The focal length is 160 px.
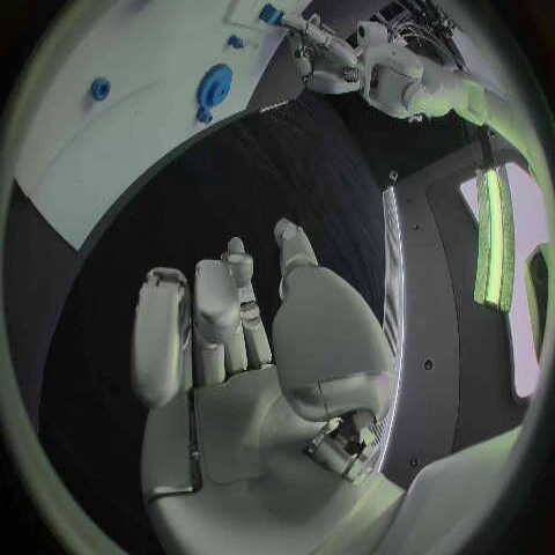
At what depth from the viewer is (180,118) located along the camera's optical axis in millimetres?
148

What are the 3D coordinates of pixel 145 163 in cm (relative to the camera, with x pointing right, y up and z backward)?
(-17.0, 11.9, -14.4)

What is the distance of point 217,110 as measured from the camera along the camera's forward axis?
0.666ft

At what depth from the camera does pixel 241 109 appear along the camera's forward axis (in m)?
0.263

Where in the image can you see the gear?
(213, 84)

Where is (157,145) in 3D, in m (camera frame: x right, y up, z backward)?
(-0.153, 0.138, -0.144)

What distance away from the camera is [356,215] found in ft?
4.508

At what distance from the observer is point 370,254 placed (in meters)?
1.495

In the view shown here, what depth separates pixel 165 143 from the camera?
0.516ft

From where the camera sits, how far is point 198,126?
0.632 ft

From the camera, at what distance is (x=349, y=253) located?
1.187 metres
